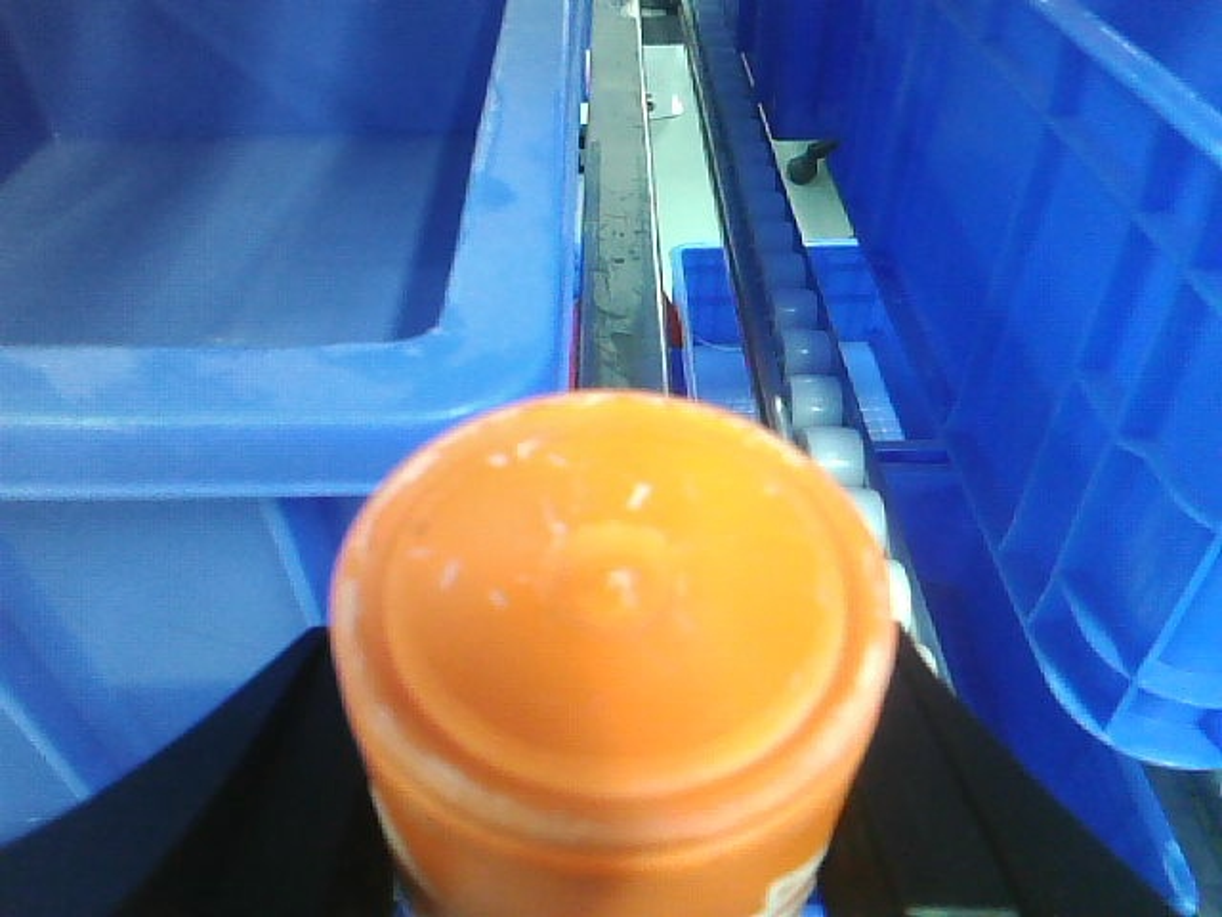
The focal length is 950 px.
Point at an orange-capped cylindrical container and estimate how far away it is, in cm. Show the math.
Pixel: (613, 631)
Edge pixels: (337, 654), (892, 654)
Apparent size = 892 - 337 = 555 px
True size ~ 4.5 cm
Depth = focal length * true size / apparent size = 950 * 4.5 / 555 = 7.7 cm
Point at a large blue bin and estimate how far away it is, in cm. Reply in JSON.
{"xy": [287, 214], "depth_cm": 49.3}
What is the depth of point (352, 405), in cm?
12.6
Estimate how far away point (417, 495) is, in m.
0.085
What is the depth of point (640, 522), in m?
0.082
